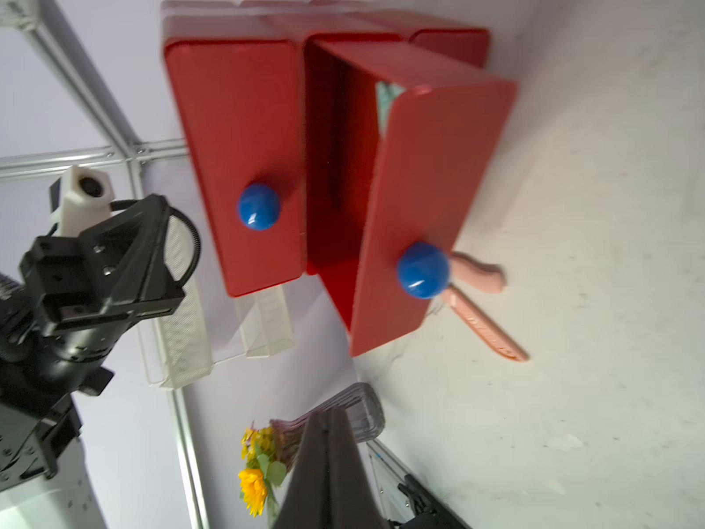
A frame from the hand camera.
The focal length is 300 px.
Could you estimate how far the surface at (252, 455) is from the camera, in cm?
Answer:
Around 52.5 cm
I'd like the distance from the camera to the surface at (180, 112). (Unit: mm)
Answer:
Around 162 mm
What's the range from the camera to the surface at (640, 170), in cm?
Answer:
Around 17.3 cm
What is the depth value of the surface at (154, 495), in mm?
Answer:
Around 584 mm
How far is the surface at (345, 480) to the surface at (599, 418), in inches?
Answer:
Around 9.4 in
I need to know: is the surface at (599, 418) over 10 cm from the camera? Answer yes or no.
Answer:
Yes
